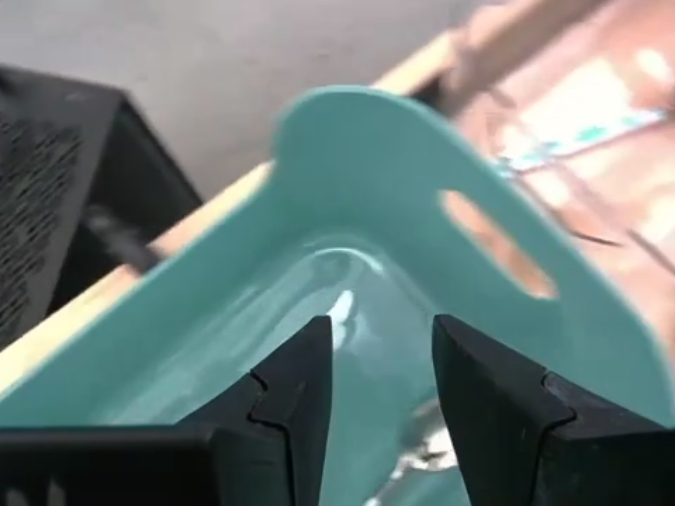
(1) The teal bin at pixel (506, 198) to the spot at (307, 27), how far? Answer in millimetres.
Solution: About 1276 mm.
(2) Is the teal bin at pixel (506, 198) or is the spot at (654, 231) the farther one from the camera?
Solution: The spot at (654, 231).
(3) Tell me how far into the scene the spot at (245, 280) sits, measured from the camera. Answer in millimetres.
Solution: About 256 mm.
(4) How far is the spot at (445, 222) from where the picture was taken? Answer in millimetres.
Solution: About 200 mm.
